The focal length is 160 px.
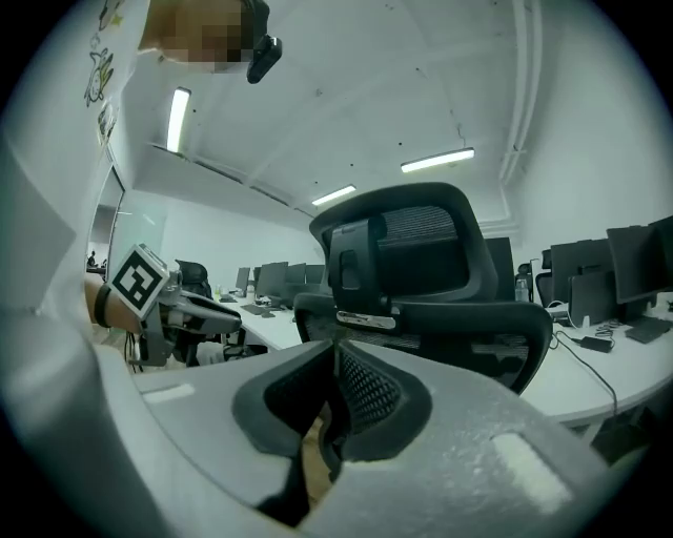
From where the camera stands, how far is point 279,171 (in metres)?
2.851

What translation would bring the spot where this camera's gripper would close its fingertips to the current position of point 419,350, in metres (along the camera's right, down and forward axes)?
(0.126, 0.075, 0.093)

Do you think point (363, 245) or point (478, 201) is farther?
point (478, 201)

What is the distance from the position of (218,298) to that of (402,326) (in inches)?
84.28

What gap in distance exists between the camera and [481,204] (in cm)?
248.9

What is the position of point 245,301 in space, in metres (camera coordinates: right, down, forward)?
(-1.037, 0.436, 1.640)

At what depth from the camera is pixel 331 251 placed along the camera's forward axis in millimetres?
214

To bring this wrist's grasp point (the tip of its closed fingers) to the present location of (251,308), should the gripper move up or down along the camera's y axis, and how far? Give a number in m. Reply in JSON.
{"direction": "down", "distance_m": 0.353}

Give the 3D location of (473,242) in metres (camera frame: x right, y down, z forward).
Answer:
(0.184, -0.028, 0.174)

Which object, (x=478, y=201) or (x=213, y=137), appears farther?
(x=478, y=201)

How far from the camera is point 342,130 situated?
197.9cm

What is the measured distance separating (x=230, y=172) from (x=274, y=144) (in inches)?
49.98

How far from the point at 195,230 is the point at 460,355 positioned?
3350 millimetres

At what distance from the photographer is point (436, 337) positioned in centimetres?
17.6

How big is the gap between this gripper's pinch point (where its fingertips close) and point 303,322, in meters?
0.314

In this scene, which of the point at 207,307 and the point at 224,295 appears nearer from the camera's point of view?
the point at 207,307

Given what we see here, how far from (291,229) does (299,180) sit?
122.8 centimetres

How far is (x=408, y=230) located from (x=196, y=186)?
11.794ft

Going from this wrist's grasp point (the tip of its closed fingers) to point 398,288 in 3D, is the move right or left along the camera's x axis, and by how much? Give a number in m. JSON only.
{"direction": "right", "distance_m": 0.096}

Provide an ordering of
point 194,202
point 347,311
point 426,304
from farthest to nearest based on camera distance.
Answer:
point 194,202
point 347,311
point 426,304

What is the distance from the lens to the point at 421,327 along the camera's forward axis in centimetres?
18.2

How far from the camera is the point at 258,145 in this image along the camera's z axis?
7.078 ft

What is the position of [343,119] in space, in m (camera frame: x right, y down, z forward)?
(0.090, -2.011, 1.779)

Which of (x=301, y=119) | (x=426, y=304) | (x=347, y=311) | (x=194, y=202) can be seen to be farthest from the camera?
(x=194, y=202)

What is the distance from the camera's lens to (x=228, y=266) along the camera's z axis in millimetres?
2576

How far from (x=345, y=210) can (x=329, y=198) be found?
3.022 m

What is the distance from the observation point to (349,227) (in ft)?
0.663
